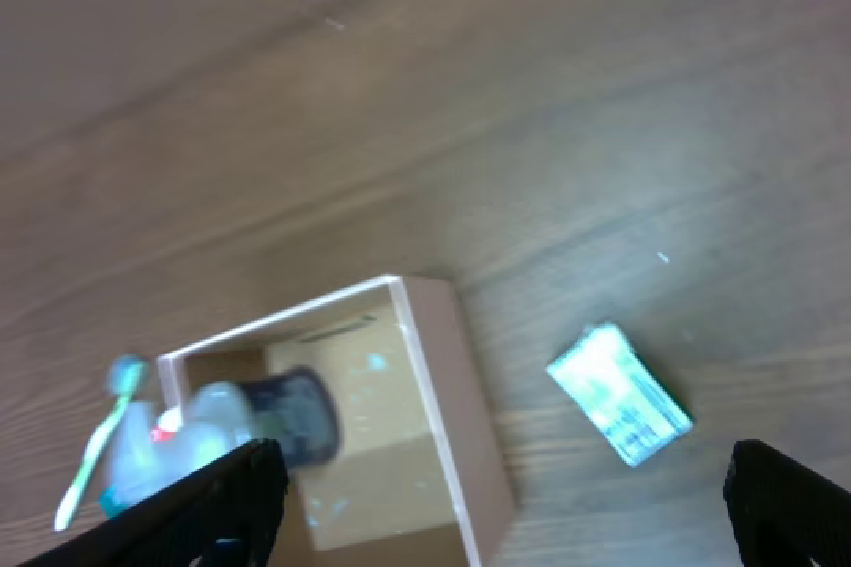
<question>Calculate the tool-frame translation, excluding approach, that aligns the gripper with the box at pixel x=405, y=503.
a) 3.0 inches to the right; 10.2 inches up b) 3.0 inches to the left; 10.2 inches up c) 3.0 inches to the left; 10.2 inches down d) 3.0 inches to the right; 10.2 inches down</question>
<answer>c</answer>
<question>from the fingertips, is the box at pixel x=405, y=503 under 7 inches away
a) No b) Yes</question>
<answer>a</answer>
